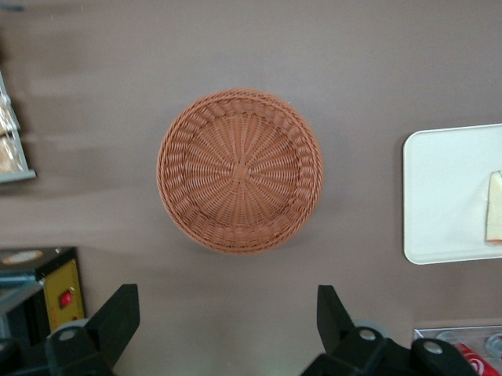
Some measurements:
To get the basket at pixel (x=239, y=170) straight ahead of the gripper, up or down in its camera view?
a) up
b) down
a
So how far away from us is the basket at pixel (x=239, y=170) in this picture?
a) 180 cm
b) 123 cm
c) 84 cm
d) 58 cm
d
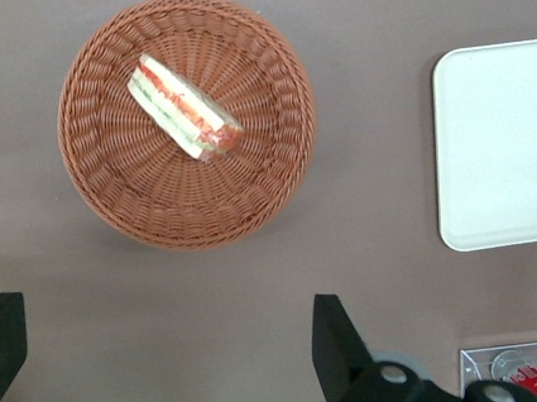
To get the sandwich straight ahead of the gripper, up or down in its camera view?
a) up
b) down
a
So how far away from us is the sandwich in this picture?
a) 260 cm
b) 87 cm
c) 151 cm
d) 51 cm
d
